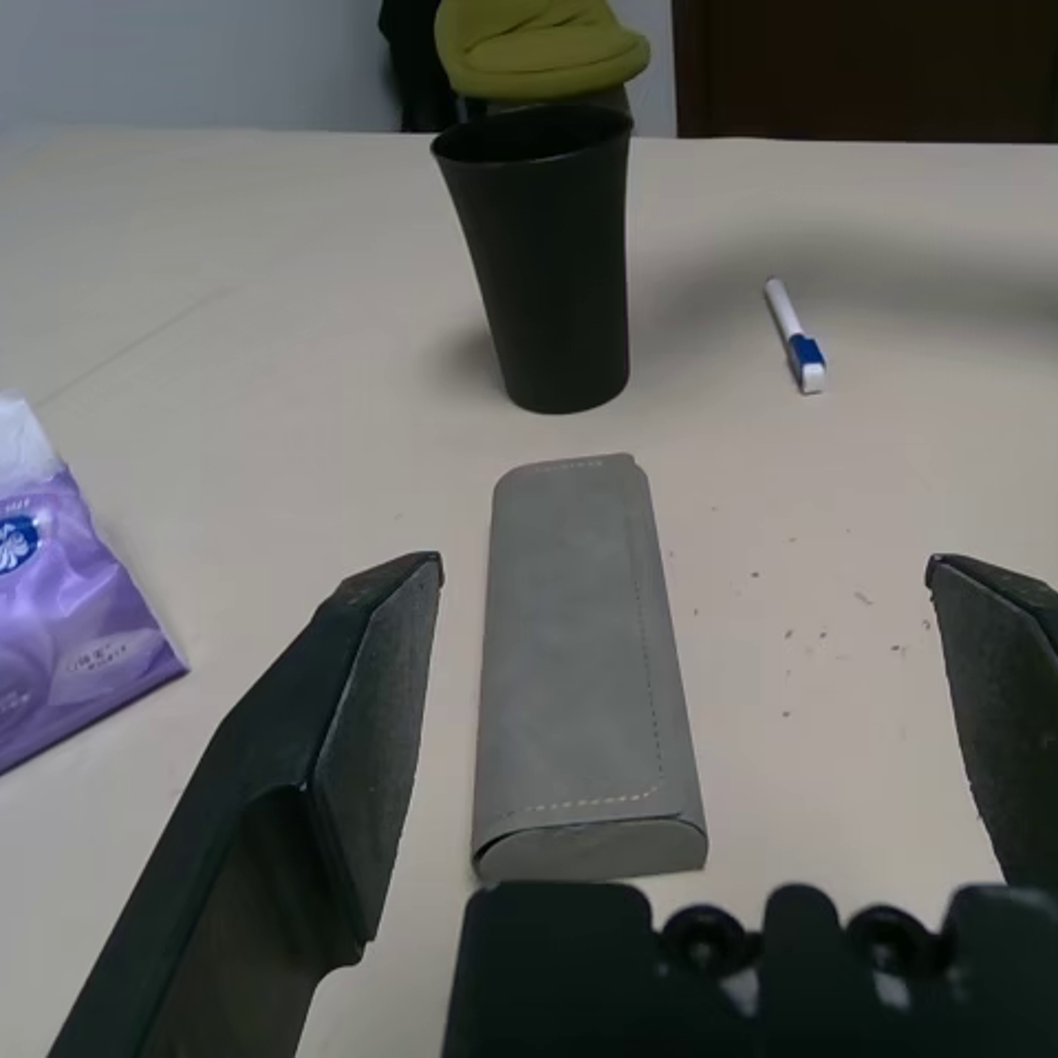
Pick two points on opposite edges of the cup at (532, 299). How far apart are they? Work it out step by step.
True span ~ 13.0 cm
Opposite edges: (532, 106), (532, 408)
Span in pixels = 408 - 106 = 302 px
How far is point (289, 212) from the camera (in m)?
0.673
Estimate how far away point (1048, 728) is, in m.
0.091
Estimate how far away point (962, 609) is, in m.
0.113
